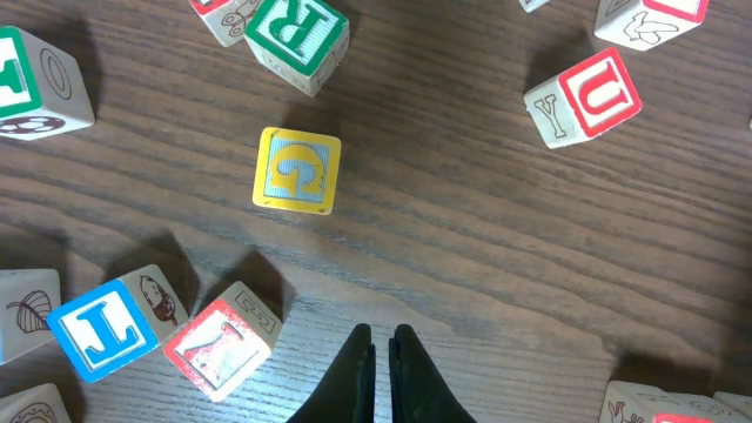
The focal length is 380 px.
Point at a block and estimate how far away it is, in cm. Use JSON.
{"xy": [45, 106], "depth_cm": 13.6}
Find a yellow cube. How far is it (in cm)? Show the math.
Pixel: (299, 154)
Endpoints: (258, 165), (337, 176)
Apparent size = sqrt((337 - 258)^2 + (176 - 165)^2) = 80 px
Physical size ≈ 3.0 cm
Distance from the camera = focal length * physical size / apparent size = 380 * 3.0 / 80 = 14.2 cm
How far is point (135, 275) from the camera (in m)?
0.149
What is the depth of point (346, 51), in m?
0.170
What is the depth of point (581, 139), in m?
0.162
